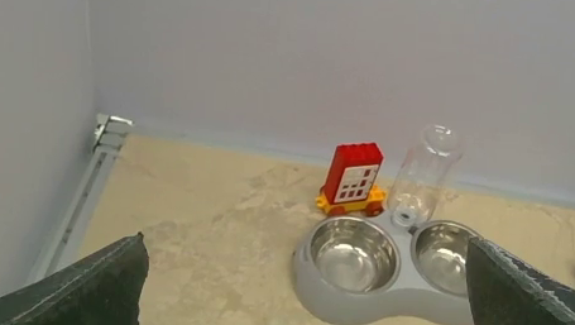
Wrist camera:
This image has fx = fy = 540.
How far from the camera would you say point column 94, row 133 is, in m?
0.915 m
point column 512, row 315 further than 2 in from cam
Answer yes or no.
Yes
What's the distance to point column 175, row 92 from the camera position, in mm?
889 mm
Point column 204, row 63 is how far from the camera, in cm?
84.9 cm
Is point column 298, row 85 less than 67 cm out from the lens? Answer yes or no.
No
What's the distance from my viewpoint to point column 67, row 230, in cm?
77.9 cm
